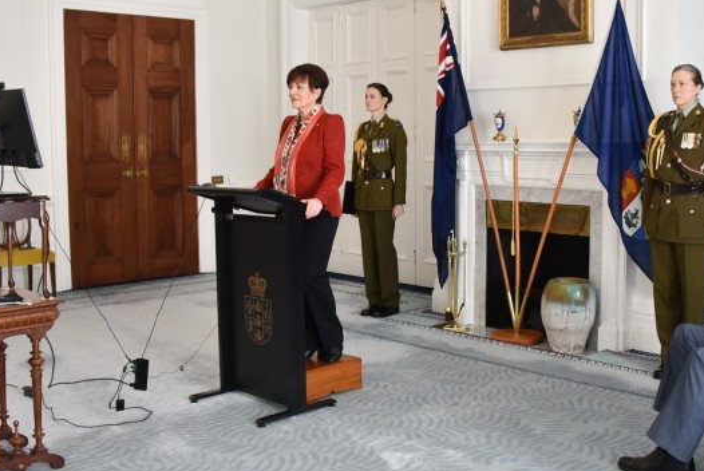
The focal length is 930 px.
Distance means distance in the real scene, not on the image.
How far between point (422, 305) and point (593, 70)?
2.18 metres

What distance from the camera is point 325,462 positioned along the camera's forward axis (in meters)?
3.49

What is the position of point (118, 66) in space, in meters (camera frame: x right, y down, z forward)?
(-1.83, -1.33, 7.42)

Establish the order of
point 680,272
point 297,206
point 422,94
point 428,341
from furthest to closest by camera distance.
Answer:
point 422,94 > point 428,341 > point 680,272 > point 297,206

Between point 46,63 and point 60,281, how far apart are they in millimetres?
1649

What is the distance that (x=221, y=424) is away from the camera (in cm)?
397

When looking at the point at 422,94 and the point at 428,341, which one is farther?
the point at 422,94

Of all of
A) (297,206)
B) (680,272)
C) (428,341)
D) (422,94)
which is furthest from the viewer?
(422,94)

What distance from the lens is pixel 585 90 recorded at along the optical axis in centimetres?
519

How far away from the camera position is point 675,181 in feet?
14.7

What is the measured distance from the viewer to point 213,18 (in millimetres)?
7926

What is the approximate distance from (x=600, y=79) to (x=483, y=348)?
1.63 metres

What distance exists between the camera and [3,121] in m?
5.07

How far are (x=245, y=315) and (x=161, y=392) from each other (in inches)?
24.5

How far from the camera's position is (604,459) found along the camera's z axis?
3420 millimetres

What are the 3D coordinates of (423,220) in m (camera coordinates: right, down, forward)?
(0.54, -0.12, 7.02)

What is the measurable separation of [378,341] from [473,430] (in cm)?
169

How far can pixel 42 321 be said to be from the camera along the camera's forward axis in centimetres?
338

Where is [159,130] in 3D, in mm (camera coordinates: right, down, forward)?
(-1569, -863, 7722)

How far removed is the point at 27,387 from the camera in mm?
4337

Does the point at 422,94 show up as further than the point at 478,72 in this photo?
Yes

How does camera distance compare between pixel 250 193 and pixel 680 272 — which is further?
pixel 680 272

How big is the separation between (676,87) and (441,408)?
75.2 inches
